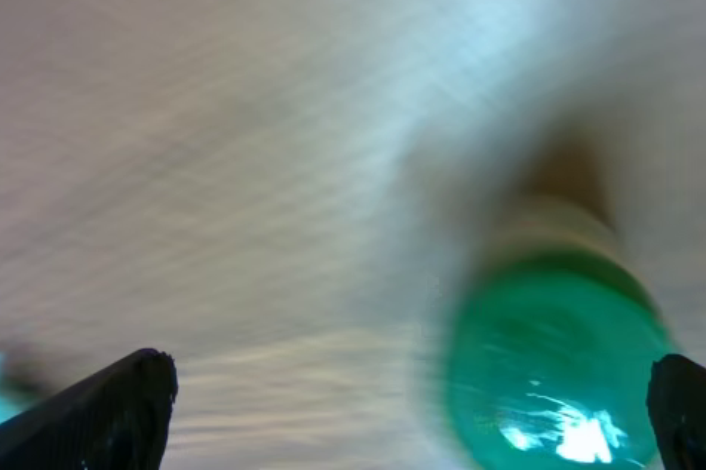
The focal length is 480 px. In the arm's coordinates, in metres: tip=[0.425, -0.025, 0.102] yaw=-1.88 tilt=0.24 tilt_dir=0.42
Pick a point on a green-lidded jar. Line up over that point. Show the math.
Green-lidded jar: pixel (559, 338)
Spot straight below the gripper: (465, 224)
Offset right in the image ≈ 0.029 m
Offset up in the image ≈ -0.002 m
Image right, in the arm's axes = (cos(yaw), sin(yaw)) = (cos(-1.88), sin(-1.88)) = (-0.304, -0.953)
Image up, in the arm's axes = (-sin(yaw), cos(yaw)) = (0.953, -0.304)
Move = offset right × image right + offset up × image up = 0.029 × (-0.304, -0.953) + (-0.002) × (0.953, -0.304) = (-0.011, -0.027) m
New position = tip + move = (0.425, -0.025) + (-0.011, -0.027) = (0.414, -0.052) m
Length of the move = √((-0.011)² + (-0.027)²) = 0.029 m
Lined up before moving (within 0.02 m)? 0.029 ≥ 0.02, so no
